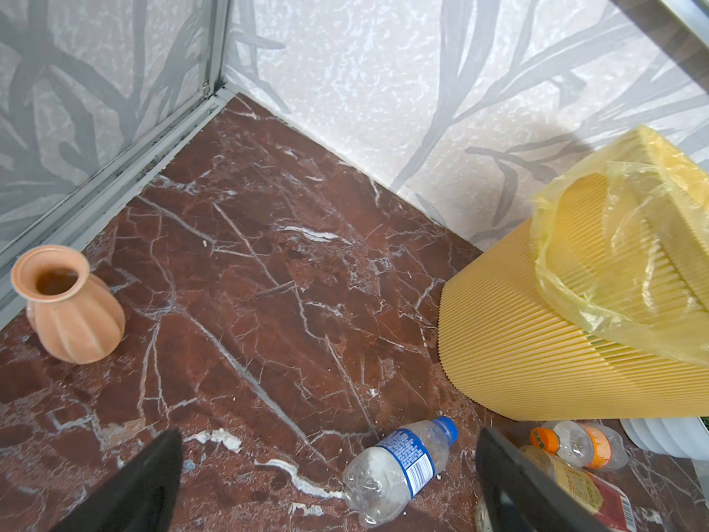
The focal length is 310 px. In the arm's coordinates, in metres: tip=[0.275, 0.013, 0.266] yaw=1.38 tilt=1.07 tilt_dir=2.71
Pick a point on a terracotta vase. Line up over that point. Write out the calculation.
Terracotta vase: at (73, 310)
Going straight down, the gripper lands at: (216, 469)
Error right in the picture ≈ -0.124 m
Error up in the picture ≈ 0.086 m
Picture right, in the arm's axes = (cos(yaw), sin(yaw)) = (cos(1.38), sin(1.38)) = (0.190, 0.982)
Picture up, in the arm's axes = (-sin(yaw), cos(yaw)) = (-0.982, 0.190)
Move = error right · picture right + error up · picture up = -0.124 · (0.190, 0.982) + 0.086 · (-0.982, 0.190) = (-0.108, -0.105) m
New position = tip + move = (0.275, 0.013) + (-0.108, -0.105) = (0.167, -0.092) m
Distance to move = √((-0.108)² + (-0.105)²) = 0.151 m
Lined up before the move (within 0.02 m)? 0.151 ≥ 0.02, so no
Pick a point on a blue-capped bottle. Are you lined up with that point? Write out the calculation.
Blue-capped bottle: at (392, 470)
Going straight down, the gripper lands at: (216, 469)
Error right in the picture ≈ 0.162 m
Error up in the picture ≈ -0.002 m
Picture right, in the arm's axes = (cos(yaw), sin(yaw)) = (cos(1.38), sin(1.38)) = (0.190, 0.982)
Picture up, in the arm's axes = (-sin(yaw), cos(yaw)) = (-0.982, 0.190)
Move = error right · picture right + error up · picture up = 0.162 · (0.190, 0.982) + (-0.002) · (-0.982, 0.190) = (0.033, 0.159) m
New position = tip + move = (0.275, 0.013) + (0.033, 0.159) = (0.308, 0.172) m
Distance to move = √(0.033² + 0.159²) = 0.162 m
Lined up (within 0.02 m)? 0.162 ≥ 0.02, so no
